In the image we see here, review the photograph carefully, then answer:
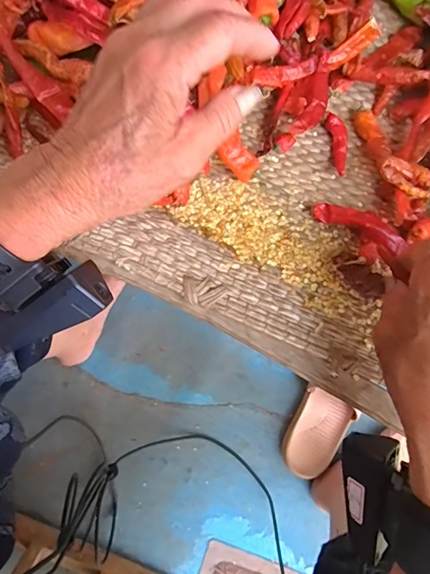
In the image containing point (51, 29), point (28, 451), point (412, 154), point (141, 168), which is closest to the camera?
point (141, 168)

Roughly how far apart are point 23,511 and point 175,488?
0.232m

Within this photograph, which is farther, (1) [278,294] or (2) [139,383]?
(2) [139,383]

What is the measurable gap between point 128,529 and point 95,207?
1.969ft

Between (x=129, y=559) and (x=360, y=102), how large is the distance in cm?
68.4

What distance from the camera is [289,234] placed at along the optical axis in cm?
32.8

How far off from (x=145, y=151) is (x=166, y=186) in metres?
0.020

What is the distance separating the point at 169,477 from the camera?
2.126 feet

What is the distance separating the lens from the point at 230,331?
291 millimetres

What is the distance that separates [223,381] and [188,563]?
281mm

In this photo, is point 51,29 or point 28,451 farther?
point 28,451

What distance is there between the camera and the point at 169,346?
0.686 metres

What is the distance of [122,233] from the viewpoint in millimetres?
298

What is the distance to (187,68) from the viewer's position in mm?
176

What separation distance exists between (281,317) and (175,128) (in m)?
0.157

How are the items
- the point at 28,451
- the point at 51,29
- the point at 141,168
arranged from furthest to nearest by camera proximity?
the point at 28,451 > the point at 51,29 > the point at 141,168

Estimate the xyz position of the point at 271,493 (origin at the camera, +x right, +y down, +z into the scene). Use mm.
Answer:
(92, 334, 647)

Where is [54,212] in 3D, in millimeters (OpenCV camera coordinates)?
(-76, -35, 189)

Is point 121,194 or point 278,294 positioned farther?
point 278,294

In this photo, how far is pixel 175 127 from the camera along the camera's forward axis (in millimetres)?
188

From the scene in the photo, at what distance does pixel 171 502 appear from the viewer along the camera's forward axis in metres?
0.638

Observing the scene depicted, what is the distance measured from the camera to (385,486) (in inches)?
9.24

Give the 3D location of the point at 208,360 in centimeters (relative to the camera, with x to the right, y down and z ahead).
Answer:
(-1.0, 12.6, 68.1)
